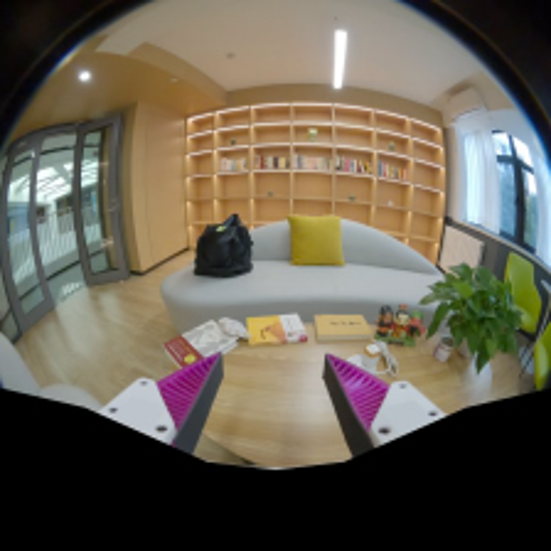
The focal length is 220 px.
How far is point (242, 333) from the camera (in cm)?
68.8
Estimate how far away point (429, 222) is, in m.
2.569
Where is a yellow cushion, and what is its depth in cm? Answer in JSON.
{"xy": [316, 239], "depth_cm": 151.1}
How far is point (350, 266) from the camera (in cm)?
151.4
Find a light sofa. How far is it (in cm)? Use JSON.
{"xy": [296, 276], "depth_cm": 134.5}
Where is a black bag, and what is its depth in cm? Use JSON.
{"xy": [225, 247], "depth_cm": 122.3}
